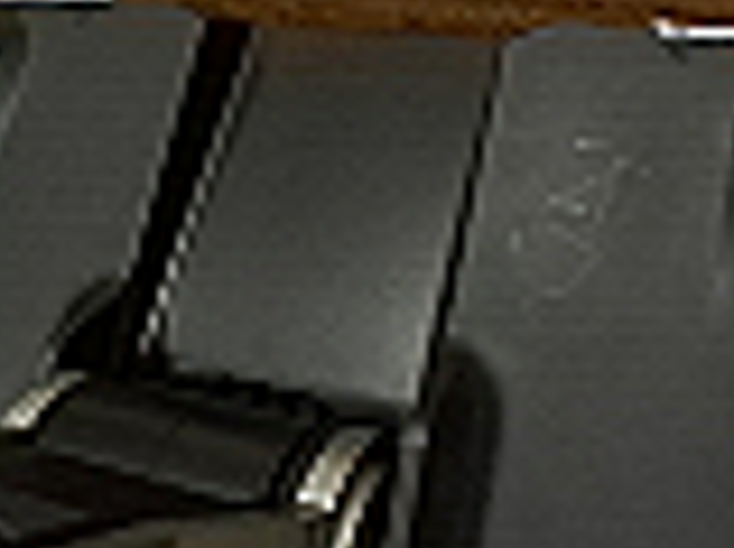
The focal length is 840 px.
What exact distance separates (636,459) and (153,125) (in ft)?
1.11

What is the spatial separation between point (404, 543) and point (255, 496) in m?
0.07

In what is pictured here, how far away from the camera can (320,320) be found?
48.6 centimetres

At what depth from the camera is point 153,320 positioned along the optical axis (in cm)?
51.1

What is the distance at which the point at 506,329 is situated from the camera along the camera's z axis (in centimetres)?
41.9

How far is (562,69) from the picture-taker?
1.471 feet

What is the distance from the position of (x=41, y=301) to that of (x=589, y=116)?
0.34 metres

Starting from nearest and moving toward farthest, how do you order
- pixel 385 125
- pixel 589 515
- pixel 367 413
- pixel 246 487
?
pixel 246 487, pixel 589 515, pixel 367 413, pixel 385 125

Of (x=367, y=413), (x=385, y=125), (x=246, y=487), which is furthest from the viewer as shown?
(x=385, y=125)

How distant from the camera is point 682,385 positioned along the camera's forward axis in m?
0.39

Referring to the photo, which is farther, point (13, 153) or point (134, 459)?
point (13, 153)

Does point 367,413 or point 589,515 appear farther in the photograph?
point 367,413

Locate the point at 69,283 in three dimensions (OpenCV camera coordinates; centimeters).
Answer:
(-17.7, 0.5, 50.5)

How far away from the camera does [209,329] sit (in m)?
0.51

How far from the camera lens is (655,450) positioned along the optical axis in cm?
39.1

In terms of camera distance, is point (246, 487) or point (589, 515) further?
point (589, 515)

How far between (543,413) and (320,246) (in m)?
0.17

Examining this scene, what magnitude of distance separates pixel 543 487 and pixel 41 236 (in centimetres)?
33.4

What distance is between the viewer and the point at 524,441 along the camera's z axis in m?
0.40

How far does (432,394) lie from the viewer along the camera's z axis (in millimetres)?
420

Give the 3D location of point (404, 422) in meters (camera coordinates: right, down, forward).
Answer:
(0.018, 0.071, 0.402)

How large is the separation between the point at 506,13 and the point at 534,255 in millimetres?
328

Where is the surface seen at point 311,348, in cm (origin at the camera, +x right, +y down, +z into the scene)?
(-3.1, 4.3, 48.2)
